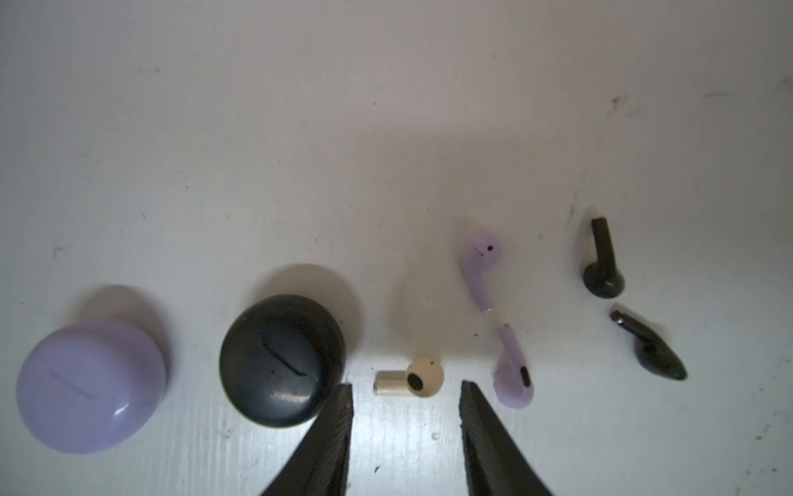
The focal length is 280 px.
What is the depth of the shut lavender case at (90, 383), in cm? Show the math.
Actual size ≈ 4.7 cm
Edge pixels: (78, 324), (105, 449)
Apparent size = sqrt((105 - 78)^2 + (449 - 324)^2) = 128 px
Distance = focal length * actual size / apparent size = 280 * 4.7 / 128 = 10.3 cm
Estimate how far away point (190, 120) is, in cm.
12.3
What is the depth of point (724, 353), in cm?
12.9
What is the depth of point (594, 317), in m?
0.128
